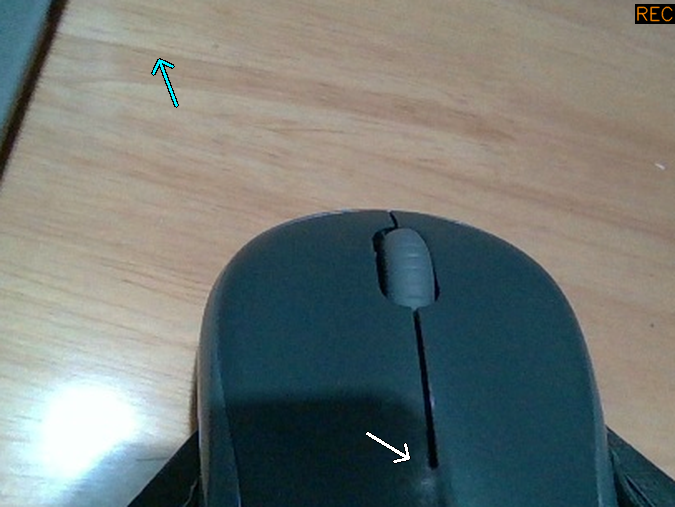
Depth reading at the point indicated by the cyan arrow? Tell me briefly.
It's 16.7 centimetres away.
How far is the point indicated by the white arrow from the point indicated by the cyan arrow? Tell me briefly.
approx 12.7 centimetres
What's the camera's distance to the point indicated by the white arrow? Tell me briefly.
Close to 7.6 centimetres.
